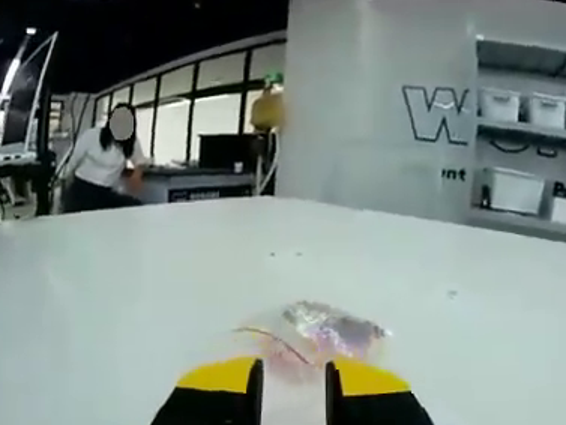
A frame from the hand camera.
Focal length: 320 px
1. Quick sanity check: point <493, 365> more than 0.07 m out from the camera?
yes
2. Depth difference? point <245, 90> vs. point <314, 111>. A rough figure will do.
1.22 m
3. Which is the more distant of point <240, 189> and point <246, 311>?
point <240, 189>
4. Can you tell how far point <164, 296> is from the camera? A rough figure will do.
0.28 m
5. Distance of point <116, 257> from camera < 0.15 m?
no
